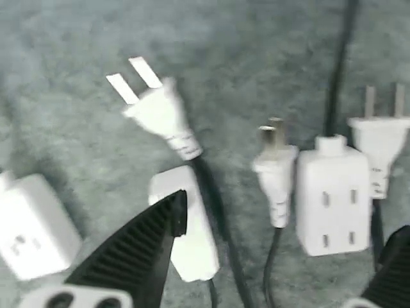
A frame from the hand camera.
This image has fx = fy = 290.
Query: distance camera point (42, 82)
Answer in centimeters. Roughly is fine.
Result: 14 cm
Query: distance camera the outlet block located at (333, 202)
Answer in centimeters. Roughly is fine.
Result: 13 cm
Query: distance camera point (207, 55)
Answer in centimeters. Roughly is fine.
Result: 14 cm
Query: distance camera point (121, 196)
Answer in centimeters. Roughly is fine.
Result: 16 cm
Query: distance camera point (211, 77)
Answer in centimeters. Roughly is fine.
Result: 14 cm
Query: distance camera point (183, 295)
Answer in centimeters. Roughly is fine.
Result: 18 cm
